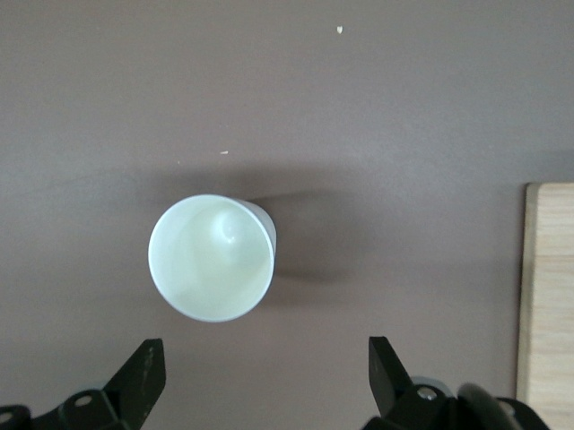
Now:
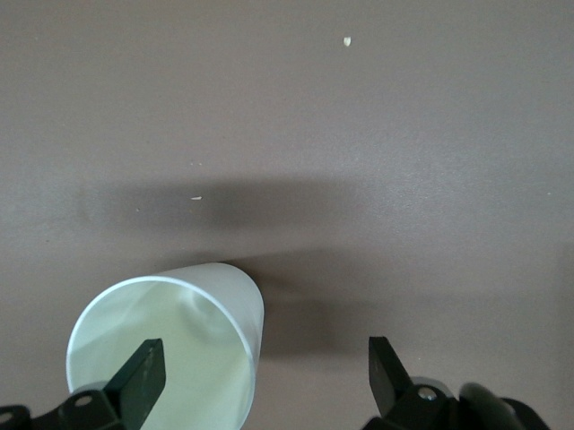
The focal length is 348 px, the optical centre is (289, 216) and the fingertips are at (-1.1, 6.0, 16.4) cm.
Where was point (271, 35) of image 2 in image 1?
[280, 24]
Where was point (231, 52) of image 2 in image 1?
[250, 38]
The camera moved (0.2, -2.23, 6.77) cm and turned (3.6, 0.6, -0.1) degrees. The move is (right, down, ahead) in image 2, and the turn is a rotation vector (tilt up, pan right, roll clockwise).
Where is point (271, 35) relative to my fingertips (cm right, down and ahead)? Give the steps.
In image 1: (280, 24)
Lens distortion: small
Corrected for the turn = (280, 24) rotated by (-3.6, -0.6, 0.1) degrees = (277, 52)
Parallax in y = 52 - 35 = 17 px
Pixels from centre = 52 - 216 = -164 px
Depth = (focal length * move down - pixels from centre * move ahead) / parallax = (348 * (-2.23) - (-164) * 6.77) / 17 = (-776.04 - (-1110.28)) / 17 = 334.24 / 17 = 19.7 cm
Right of the camera = (x - centre x) * depth / focal length = (271 - 289) * 19.7 / 348 = -1.0 cm
Down from the camera = (y - centre y) * depth / focal length = (35 - 216) * 19.7 / 348 = -10.2 cm
From the fingertips = (right, down, depth) - fingertips = (-1.0, -10.2, 19.7) - (-1.1, 6.0, 16.4) = (0.1, -16.2, 3.3) cm
Would the fingertips close on that exact spot? no
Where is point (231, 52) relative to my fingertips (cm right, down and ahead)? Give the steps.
In image 1: (250, 38)
Lens distortion: small
Corrected for the turn = (250, 38) rotated by (-3.6, -0.6, 0.1) degrees = (248, 65)
Parallax in x = 248 - 231 = 17 px
Pixels from centre = 248 - 289 = -41 px
Depth = (focal length * move right - pixels from centre * move ahead) / parallax = (348 * 0.2 - (-41) * 6.77) / 17 = (69.6 - (-277.57)) / 17 = 347.17 / 17 = 20.4 cm
Right of the camera = (x - centre x) * depth / focal length = (231 - 289) * 20.4 / 348 = -3.4 cm
Down from the camera = (y - centre y) * depth / focal length = (52 - 216) * 20.4 / 348 = -9.6 cm
From the fingertips = (right, down, depth) - fingertips = (-3.4, -9.6, 20.4) - (-1.1, 6.0, 16.4) = (-2.3, -15.6, 4.0) cm
Would the fingertips close on that exact spot? no
